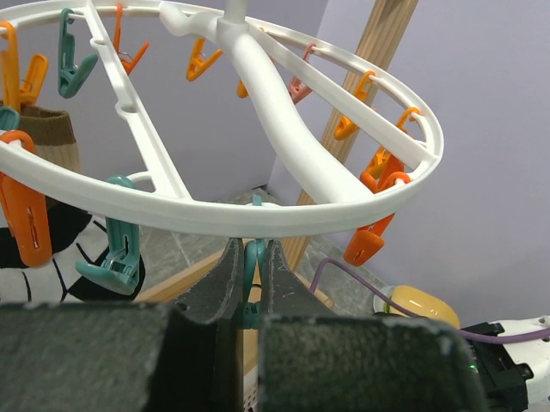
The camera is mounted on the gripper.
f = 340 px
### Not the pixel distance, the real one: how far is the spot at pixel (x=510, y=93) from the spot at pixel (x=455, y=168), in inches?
6.5in

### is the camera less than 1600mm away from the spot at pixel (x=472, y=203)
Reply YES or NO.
YES

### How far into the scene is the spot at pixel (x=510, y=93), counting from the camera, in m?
0.602m

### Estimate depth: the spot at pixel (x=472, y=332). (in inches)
13.6in

